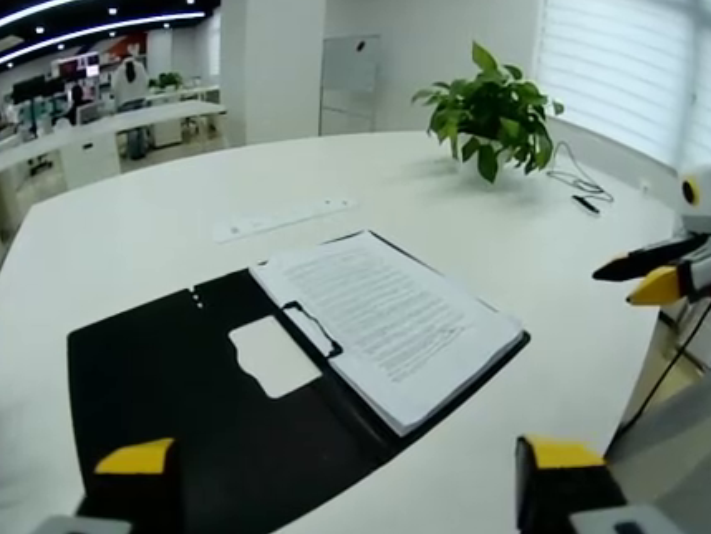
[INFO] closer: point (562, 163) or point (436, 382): Point (436, 382).
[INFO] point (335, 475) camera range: 24.0 centimeters.
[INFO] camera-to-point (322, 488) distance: 22.9 centimeters.
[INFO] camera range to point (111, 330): 34.2 centimeters.
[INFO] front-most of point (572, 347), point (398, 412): Point (398, 412).
